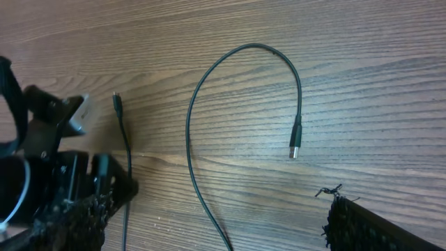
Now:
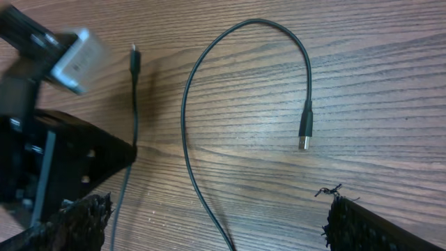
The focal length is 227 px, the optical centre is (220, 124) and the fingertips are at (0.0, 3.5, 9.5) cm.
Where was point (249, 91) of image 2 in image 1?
[246, 107]
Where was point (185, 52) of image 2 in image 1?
[190, 73]
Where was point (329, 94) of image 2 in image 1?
[315, 110]
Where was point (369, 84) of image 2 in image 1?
[350, 101]
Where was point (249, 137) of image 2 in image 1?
[247, 148]
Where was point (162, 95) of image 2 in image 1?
[167, 111]
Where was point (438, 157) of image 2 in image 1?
[410, 164]
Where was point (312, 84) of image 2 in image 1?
[302, 101]
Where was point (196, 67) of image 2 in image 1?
[199, 87]
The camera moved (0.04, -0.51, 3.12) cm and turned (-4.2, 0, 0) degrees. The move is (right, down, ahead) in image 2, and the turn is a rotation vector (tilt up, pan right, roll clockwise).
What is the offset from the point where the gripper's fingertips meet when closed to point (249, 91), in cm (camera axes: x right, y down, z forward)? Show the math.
Match in image 1: (246, 107)
Lens distortion: small
Without the rotation = (246, 107) rotated by (4.2, 0, 0) degrees = (246, 90)
Shift in x = 246 - 249 = -3 px, too small to triangulate
Depth ≈ 25.2 cm
Right of the camera = (x - centre x) · depth / focal length = (249 - 220) · 25.2 / 227 = 3.2 cm
Down from the camera = (y - centre y) · depth / focal length = (91 - 124) · 25.2 / 227 = -3.7 cm
Offset = (right, down, depth) - fingertips = (3.2, -3.7, 25.2) - (0.0, 3.5, 9.5) = (3.2, -7.2, 15.7) cm
Between the fingers? no
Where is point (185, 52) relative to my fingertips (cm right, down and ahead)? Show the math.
Match in image 1: (190, 73)
Lens distortion: small
Without the rotation = (190, 73) rotated by (4.2, 0, 0) degrees = (189, 55)
Shift in x = 189 - 185 = 4 px, too small to triangulate
Depth ≈ 28.0 cm
Right of the camera = (x - centre x) · depth / focal length = (185 - 220) · 28.0 / 227 = -4.3 cm
Down from the camera = (y - centre y) · depth / focal length = (52 - 124) · 28.0 / 227 = -8.9 cm
Offset = (right, down, depth) - fingertips = (-4.3, -8.9, 28.0) - (0.0, 3.5, 9.5) = (-4.3, -12.4, 18.5) cm
Between the fingers? no
